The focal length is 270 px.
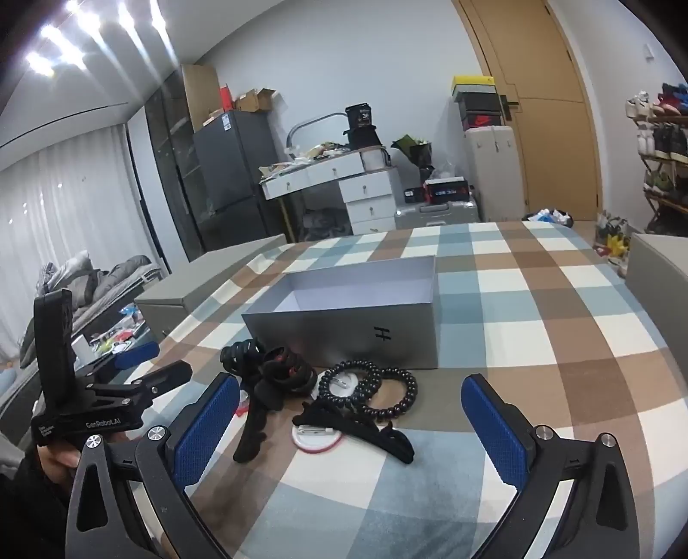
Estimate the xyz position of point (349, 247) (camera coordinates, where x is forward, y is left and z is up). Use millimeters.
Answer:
(583, 7, 114)

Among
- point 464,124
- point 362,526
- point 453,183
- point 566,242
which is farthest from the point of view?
point 464,124

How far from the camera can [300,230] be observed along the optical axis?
2.147m

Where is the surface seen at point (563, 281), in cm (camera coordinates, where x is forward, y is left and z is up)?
(25.6, -26.7, 2.2)

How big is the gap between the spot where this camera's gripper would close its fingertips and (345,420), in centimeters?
6.3

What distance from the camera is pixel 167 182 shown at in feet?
6.947

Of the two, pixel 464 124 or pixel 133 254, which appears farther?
pixel 133 254

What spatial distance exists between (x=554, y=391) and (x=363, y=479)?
150mm

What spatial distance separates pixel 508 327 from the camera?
0.225 meters

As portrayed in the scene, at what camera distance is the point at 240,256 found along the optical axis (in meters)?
0.617

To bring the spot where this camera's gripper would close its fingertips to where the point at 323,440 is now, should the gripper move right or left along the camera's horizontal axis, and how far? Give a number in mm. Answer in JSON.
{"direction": "left", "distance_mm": 22}

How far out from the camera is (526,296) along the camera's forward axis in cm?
25.8

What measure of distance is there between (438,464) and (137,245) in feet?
11.719

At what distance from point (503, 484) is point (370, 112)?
183.6 centimetres

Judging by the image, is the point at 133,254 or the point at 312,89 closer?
the point at 312,89

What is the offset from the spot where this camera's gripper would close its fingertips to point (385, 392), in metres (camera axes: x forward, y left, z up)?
(0.073, -0.026, -0.038)

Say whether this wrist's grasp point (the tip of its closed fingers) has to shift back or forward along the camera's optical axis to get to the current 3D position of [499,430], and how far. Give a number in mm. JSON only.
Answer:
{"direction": "back", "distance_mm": 59}

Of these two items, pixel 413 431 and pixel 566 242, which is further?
pixel 566 242

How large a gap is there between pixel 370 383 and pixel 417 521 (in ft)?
0.368

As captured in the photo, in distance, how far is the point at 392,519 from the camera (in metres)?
0.110

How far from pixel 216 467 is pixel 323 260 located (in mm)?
451

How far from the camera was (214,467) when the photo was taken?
6.29 inches

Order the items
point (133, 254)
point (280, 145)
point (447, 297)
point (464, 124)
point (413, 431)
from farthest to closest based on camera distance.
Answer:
1. point (133, 254)
2. point (280, 145)
3. point (464, 124)
4. point (447, 297)
5. point (413, 431)

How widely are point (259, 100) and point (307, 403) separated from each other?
2498 mm

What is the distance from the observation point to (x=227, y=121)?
5.124 feet

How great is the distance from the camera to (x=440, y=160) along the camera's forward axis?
173.9 cm

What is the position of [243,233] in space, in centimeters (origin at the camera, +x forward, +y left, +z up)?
(206.5, 92.0, 54.9)
